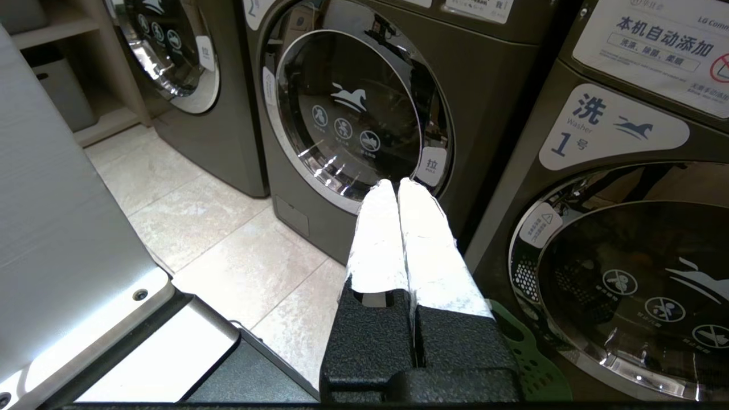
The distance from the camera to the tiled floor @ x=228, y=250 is 1286 mm.
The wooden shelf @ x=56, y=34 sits 1314 mm from the camera.
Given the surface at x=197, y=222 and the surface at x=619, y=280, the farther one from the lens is the surface at x=197, y=222.
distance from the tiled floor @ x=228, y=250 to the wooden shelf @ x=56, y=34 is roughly 1005 mm
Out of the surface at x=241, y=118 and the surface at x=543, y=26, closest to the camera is the surface at x=543, y=26.
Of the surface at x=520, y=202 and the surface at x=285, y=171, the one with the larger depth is the surface at x=285, y=171.
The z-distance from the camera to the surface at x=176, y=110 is 1354 mm.
